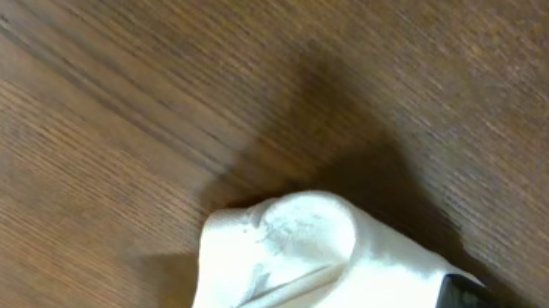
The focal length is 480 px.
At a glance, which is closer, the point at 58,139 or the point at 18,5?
the point at 18,5

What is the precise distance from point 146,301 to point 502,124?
143 millimetres

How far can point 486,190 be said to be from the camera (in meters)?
0.170

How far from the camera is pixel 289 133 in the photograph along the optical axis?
157mm

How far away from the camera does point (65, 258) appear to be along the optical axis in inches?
7.05

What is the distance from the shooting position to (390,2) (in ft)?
0.455

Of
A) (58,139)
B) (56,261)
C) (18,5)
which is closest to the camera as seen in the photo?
(18,5)

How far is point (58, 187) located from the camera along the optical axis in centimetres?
16.4

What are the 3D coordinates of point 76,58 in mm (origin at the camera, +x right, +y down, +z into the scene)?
(-62, -30, 141)

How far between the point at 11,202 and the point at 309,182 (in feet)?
0.356

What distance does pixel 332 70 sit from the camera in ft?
0.483

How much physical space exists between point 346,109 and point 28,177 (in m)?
0.112

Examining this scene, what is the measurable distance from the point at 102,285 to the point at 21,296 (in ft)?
0.120

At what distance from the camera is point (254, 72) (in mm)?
147

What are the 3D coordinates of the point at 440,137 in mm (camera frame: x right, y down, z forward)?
(52, -5, 160)

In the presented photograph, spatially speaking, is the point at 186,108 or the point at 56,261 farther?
the point at 56,261

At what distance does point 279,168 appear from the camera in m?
0.163

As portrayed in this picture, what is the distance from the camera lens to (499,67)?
0.150 m

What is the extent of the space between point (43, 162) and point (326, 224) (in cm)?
9.8

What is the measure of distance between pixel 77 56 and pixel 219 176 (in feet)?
0.199

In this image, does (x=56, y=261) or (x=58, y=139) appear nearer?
(x=58, y=139)

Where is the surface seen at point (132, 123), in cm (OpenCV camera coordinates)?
(-4.7, -1.0, 15.3)

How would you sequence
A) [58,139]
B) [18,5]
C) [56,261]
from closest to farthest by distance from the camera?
1. [18,5]
2. [58,139]
3. [56,261]
